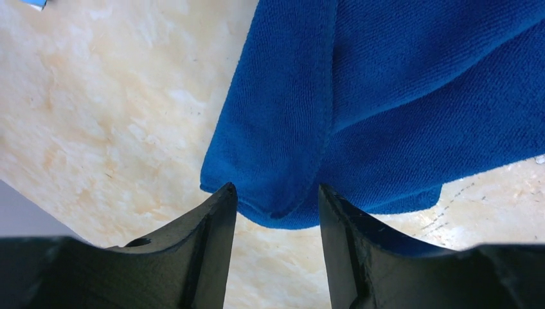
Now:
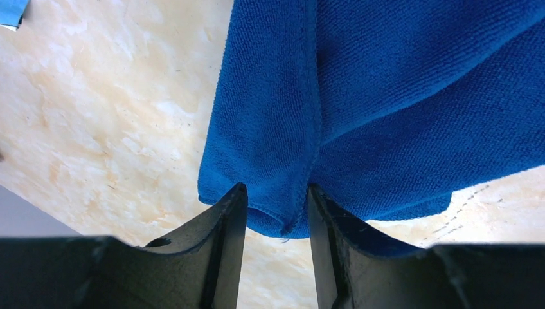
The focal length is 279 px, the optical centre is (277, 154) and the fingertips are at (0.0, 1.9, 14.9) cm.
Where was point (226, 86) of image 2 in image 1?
[243, 76]
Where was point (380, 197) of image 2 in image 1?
[378, 187]
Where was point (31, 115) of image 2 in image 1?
[36, 97]
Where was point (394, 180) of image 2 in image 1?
[391, 172]
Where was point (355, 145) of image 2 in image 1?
[356, 139]
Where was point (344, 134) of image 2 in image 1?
[348, 127]
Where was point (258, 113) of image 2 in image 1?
[270, 103]
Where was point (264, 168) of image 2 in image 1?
[270, 157]
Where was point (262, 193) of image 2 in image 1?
[262, 184]
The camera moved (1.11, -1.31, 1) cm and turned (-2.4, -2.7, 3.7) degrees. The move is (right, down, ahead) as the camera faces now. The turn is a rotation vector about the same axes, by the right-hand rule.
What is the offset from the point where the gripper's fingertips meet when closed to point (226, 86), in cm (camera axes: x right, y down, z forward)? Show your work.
In image 1: (243, 76)
Lens distortion: small
Corrected for the turn = (243, 76) rotated by (2.4, 2.7, -3.7) degrees = (251, 66)
Parallax in x = 251 - 226 = 25 px
Pixels from centre = 251 - 277 = -26 px
Depth = (focal length * move right - pixels from centre * move ahead) / parallax = (279 * 1.11 - (-26) * 1) / 25 = (309.69 - (-26)) / 25 = 335.69 / 25 = 13.4 cm
Right of the camera = (x - centre x) * depth / focal length = (226 - 277) * 13.4 / 279 = -2.4 cm
Down from the camera = (y - centre y) * depth / focal length = (86 - 154) * 13.4 / 279 = -3.3 cm
Offset = (right, down, depth) - fingertips = (-2.4, -3.3, 13.4) - (0.0, 1.9, 14.9) = (-2.4, -5.2, -1.5) cm
Would closing now pinch that exact spot? no
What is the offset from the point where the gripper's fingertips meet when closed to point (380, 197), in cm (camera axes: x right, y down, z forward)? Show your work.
In image 1: (378, 187)
Lens distortion: small
Corrected for the turn = (378, 187) rotated by (2.4, 2.7, -3.7) degrees = (394, 169)
Parallax in y = 169 - 197 = -28 px
Pixels from centre = 169 - 154 = 15 px
Depth = (focal length * move down - pixels from centre * move ahead) / parallax = (279 * (-1.31) - 15 * 1) / (-28) = (-365.49 - 15) / (-28) = -380.49 / (-28) = 13.6 cm
Right of the camera = (x - centre x) * depth / focal length = (380 - 277) * 13.6 / 279 = 5.0 cm
Down from the camera = (y - centre y) * depth / focal length = (197 - 154) * 13.6 / 279 = 2.1 cm
Offset = (right, down, depth) - fingertips = (5.0, 2.1, 13.6) - (0.0, 1.9, 14.9) = (5.0, 0.2, -1.3) cm
Would closing now pinch that exact spot? no
